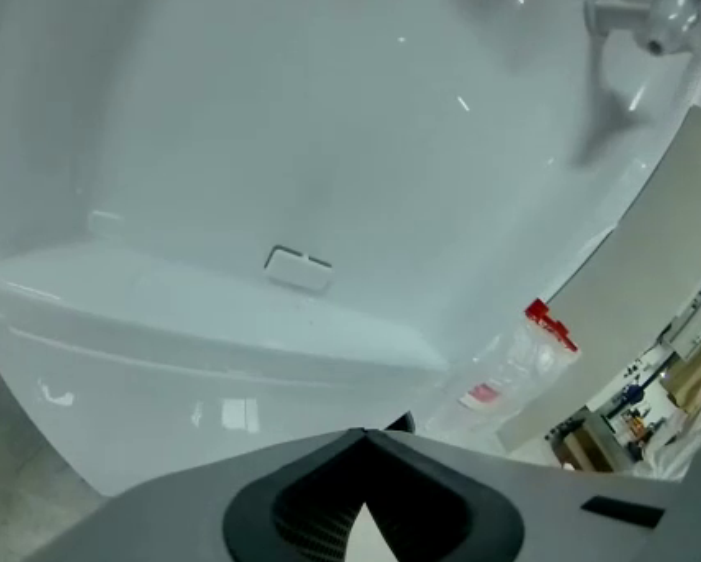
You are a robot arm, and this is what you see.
So how far away from us is pixel [554, 362] in this picture?
(A) 68.5 centimeters
(B) 33.0 centimeters
(A) 68.5 centimeters
Is pixel [229, 211] nearer to the camera than pixel [366, 383], or the other way round?
(A) pixel [366, 383]
(B) pixel [229, 211]
(B) pixel [229, 211]
Could you estimate how much farther pixel [560, 206] is from the camera than pixel [184, 214]?
(A) 3.8 centimeters
(B) 2.3 centimeters
(C) 10.4 centimeters
(D) 6.3 centimeters
(A) 3.8 centimeters
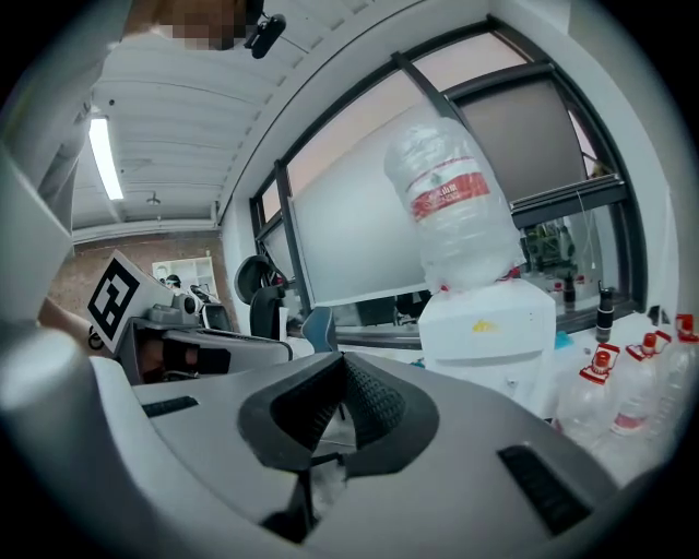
So how far away from us is the dispenser at [488, 329] in this picture?
(A) 25.9 centimeters
(B) 45.0 centimeters
(A) 25.9 centimeters
Is pixel [421, 179] nearer to the camera than pixel [370, 137], or the other way round?
(A) pixel [370, 137]
(B) pixel [421, 179]
(B) pixel [421, 179]
Could you estimate how much farther pixel [229, 201] is from the camera than pixel [410, 377]?
(A) 382.3 centimeters
(B) 216.3 centimeters
(B) 216.3 centimeters
